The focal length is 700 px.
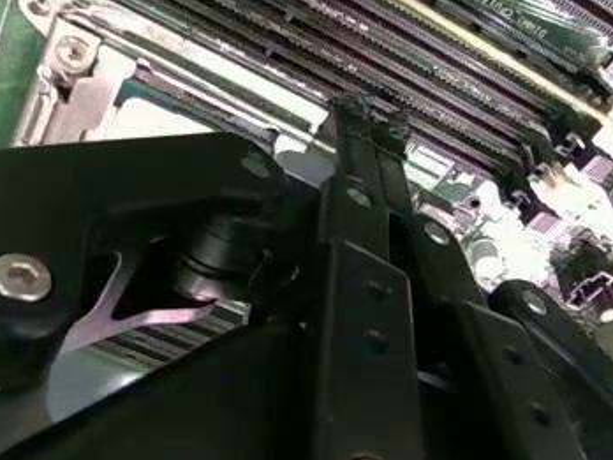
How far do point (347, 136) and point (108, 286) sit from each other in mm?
62

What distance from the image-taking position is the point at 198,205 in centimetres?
9.9

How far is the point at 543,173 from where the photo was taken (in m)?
0.172

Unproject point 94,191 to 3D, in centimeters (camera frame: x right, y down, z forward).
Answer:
(-2.7, -0.5, 8.8)

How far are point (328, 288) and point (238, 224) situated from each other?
2.3 centimetres

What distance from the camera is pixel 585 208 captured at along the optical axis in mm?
197

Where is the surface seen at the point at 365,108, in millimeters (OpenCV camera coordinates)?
(13, -27, 153)

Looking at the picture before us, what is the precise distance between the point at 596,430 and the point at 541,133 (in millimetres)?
97

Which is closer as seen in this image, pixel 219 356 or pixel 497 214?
pixel 219 356

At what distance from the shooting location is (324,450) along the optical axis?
6.5cm

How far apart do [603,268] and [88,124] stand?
146 millimetres

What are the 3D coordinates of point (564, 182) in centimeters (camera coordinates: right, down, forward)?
(6.3, -1.2, 17.0)

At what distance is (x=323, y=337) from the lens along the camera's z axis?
7.9 centimetres

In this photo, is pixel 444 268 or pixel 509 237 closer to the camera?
pixel 444 268

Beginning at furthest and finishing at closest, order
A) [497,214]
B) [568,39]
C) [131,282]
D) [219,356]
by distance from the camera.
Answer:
[497,214]
[568,39]
[131,282]
[219,356]

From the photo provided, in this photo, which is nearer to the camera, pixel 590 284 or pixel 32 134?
pixel 32 134

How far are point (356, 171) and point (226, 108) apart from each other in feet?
0.200

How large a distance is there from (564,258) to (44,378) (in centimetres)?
16.9

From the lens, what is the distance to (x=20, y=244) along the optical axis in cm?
7.5

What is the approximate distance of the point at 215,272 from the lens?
108 mm

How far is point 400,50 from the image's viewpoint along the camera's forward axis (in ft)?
0.550

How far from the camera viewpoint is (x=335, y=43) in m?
0.164

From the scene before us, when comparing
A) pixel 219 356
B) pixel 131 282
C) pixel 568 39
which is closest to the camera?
pixel 219 356
